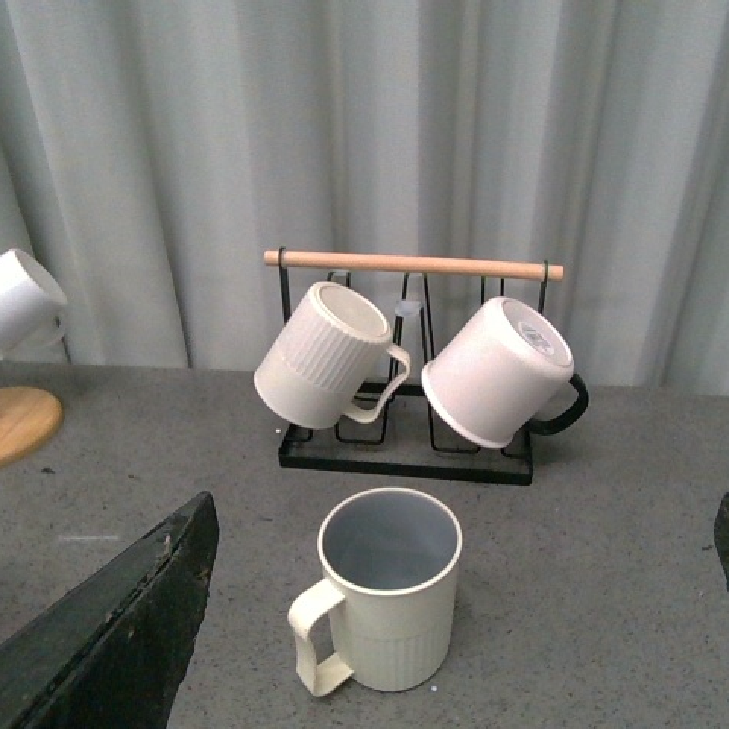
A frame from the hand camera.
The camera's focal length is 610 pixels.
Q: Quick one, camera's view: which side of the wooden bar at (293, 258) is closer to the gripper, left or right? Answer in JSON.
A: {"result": "right"}
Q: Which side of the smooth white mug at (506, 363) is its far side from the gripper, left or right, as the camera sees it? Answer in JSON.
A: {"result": "right"}
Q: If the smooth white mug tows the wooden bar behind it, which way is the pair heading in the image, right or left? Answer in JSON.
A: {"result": "right"}
